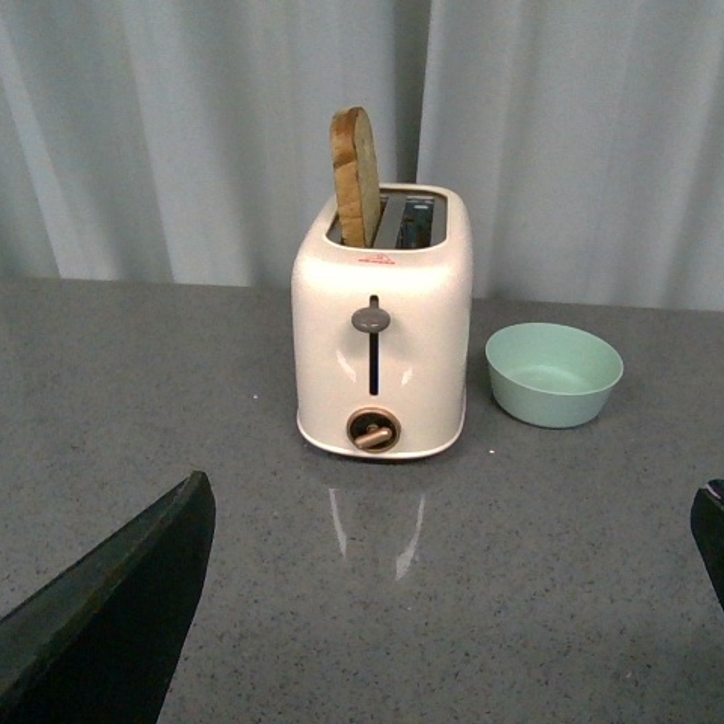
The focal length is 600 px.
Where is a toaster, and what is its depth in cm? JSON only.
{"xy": [380, 312], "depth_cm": 38.0}
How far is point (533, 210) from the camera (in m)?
0.68
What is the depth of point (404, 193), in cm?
54.6
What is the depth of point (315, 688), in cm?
31.9
